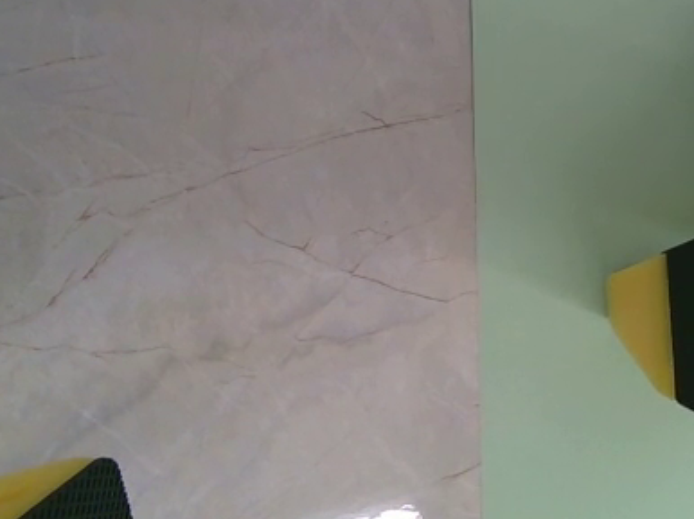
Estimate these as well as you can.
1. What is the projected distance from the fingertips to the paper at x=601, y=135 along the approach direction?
Approximately 15.0 cm.
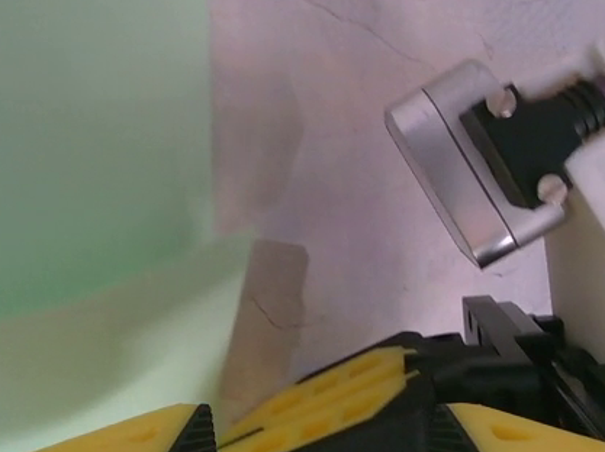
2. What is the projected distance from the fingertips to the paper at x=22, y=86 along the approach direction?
Approximately 3.2 cm.
